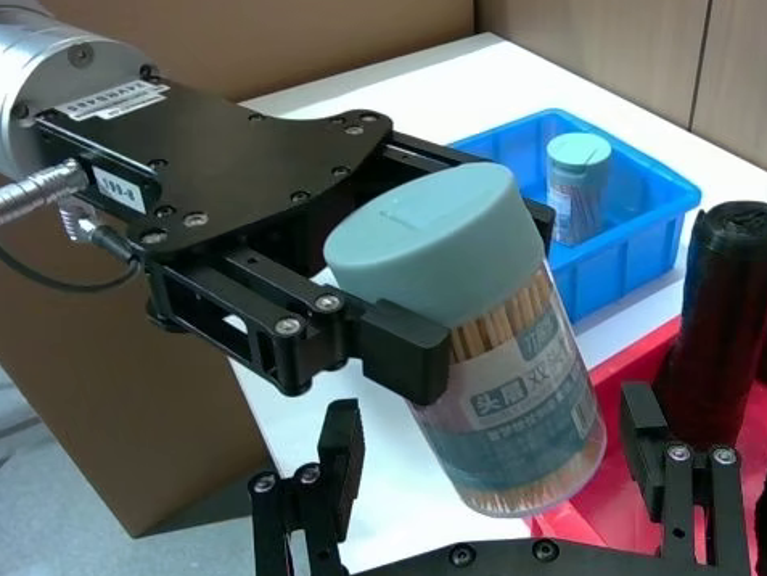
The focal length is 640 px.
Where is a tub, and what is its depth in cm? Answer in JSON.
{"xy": [496, 356], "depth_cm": 14.2}
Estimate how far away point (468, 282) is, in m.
0.14
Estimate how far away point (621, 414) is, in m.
0.16
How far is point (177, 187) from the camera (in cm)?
16.2
